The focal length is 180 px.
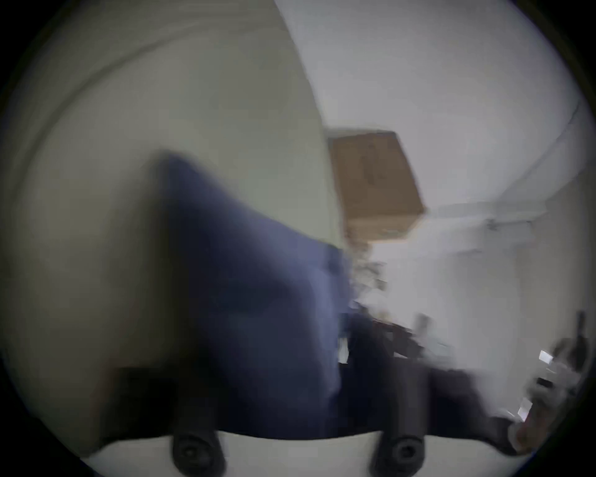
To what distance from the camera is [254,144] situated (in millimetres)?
155

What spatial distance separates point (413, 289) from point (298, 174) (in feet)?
10.73

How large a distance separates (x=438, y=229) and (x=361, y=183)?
7.357 feet

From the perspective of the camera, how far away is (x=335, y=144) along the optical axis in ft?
3.39

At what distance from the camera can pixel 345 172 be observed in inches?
38.10

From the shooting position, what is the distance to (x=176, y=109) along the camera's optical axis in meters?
0.06

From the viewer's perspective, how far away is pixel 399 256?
9.018 ft

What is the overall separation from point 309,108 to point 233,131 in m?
0.80

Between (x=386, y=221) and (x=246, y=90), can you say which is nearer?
(x=246, y=90)

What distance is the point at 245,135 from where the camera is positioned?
0.460 feet

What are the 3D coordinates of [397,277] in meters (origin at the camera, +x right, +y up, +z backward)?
(1.752, -0.672, -2.749)

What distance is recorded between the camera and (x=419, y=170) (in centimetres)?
129.8

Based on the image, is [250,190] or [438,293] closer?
[250,190]

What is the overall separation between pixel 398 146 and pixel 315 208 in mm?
931

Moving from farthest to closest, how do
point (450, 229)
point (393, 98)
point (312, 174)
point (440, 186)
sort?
point (450, 229) > point (440, 186) > point (393, 98) > point (312, 174)

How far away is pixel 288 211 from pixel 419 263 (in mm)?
3334

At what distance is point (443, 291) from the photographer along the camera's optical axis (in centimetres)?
246.5

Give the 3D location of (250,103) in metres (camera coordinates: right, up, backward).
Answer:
(-0.051, 0.148, -0.150)

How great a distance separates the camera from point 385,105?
0.75m

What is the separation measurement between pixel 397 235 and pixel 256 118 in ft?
4.09

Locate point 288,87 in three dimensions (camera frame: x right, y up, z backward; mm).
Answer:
(-24, 382, -337)

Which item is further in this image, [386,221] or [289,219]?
[386,221]

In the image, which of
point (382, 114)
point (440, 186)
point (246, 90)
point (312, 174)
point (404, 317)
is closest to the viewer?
point (246, 90)
